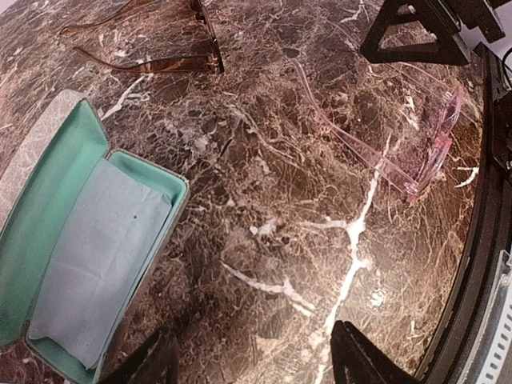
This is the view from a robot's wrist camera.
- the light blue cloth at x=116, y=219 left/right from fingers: left 9.4 cm
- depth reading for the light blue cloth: 17.3 cm
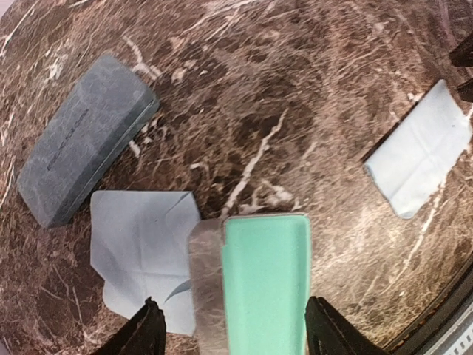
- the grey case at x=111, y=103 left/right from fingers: left 9.6 cm
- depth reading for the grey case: 17.8 cm
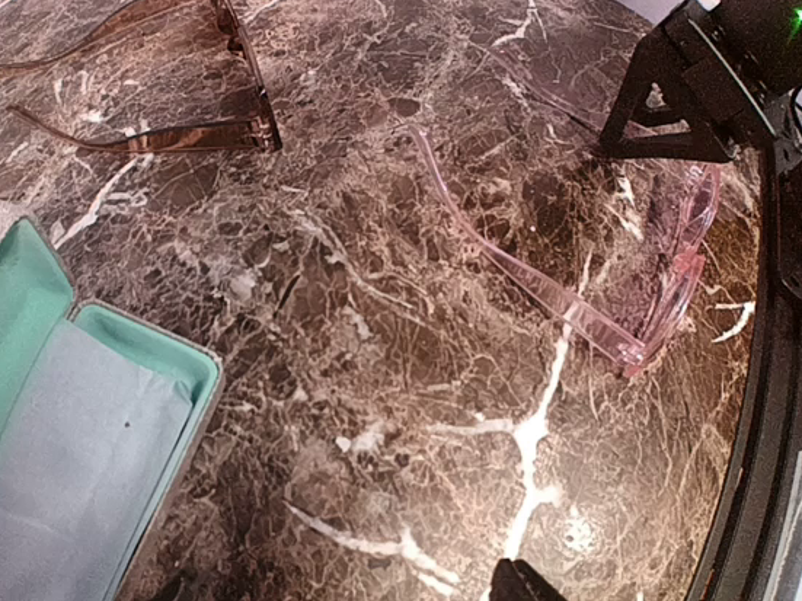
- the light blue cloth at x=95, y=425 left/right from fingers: left 9.5 cm
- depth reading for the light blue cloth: 16.8 cm
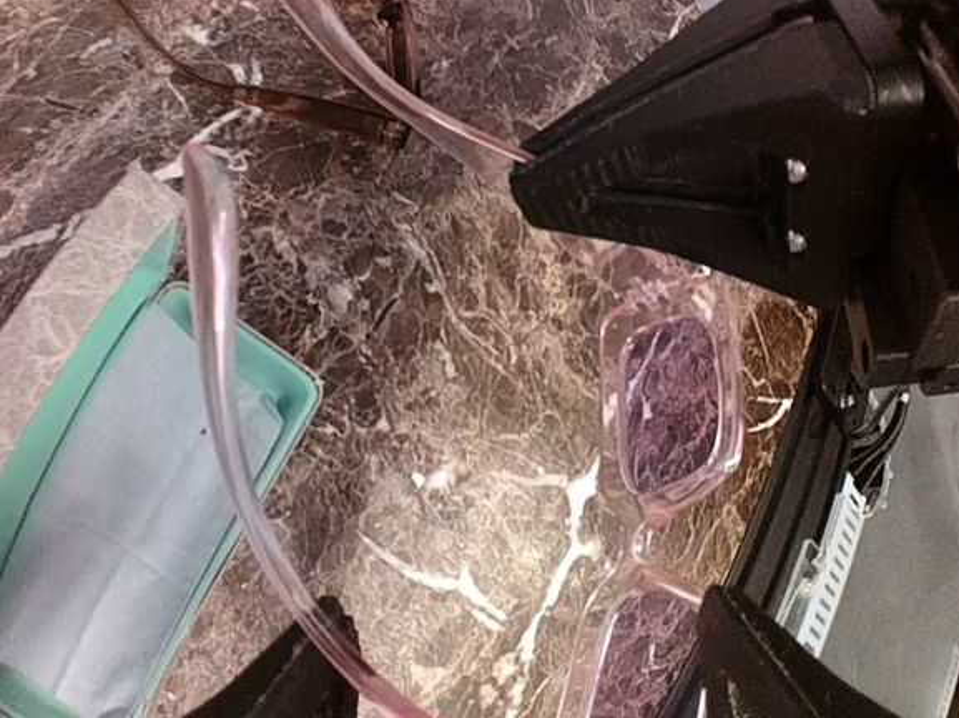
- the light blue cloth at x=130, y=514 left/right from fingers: left 12.8 cm
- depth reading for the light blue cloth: 14.8 cm
